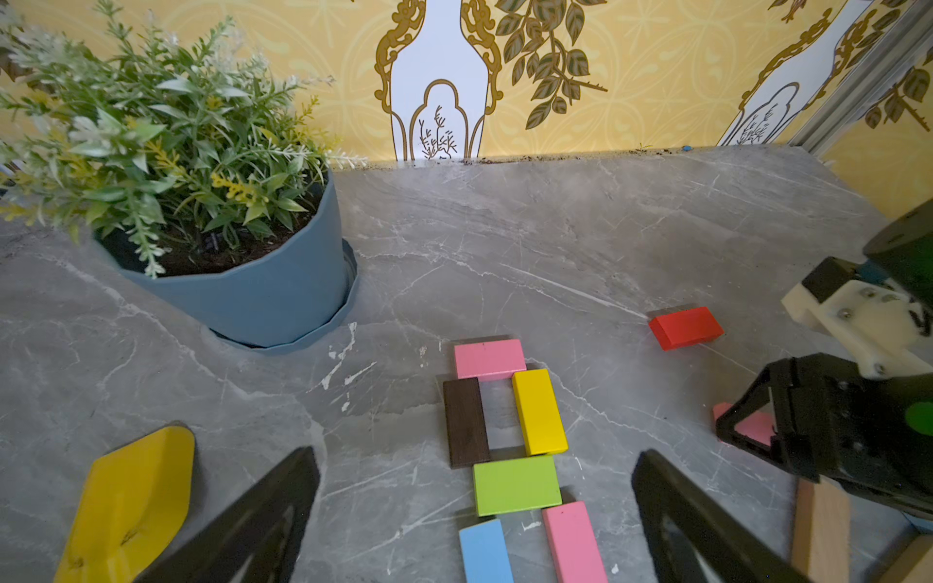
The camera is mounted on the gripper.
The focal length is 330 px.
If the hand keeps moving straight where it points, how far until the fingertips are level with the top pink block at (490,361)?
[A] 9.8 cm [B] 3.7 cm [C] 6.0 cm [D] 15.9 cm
[D]
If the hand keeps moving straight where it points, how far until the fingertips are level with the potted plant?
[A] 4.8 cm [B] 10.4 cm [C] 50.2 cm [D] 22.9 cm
[B]
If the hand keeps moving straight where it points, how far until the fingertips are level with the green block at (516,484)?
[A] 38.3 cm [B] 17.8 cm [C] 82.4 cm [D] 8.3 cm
[D]
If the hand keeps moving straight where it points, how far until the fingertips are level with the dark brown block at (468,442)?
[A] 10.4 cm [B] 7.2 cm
[A]
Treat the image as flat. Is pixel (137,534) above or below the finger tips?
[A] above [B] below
[B]
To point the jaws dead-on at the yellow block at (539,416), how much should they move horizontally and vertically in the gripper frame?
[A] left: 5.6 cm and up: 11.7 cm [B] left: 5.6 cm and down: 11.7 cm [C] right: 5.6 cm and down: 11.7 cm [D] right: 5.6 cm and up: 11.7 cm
[C]
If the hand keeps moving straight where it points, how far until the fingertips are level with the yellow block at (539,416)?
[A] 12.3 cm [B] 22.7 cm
[A]
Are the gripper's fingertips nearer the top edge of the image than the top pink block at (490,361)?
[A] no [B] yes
[A]
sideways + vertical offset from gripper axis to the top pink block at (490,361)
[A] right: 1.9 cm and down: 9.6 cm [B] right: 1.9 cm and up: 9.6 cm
[A]
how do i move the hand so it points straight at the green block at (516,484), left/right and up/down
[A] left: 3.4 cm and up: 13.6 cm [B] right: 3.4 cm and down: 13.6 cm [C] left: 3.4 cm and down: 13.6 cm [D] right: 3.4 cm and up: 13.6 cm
[B]
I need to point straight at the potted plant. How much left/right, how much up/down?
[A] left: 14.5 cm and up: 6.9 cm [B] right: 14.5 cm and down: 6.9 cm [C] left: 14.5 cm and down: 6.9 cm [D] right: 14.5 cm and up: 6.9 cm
[A]
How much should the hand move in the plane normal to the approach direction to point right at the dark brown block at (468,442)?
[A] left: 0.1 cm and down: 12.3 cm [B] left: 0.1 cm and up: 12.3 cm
[A]
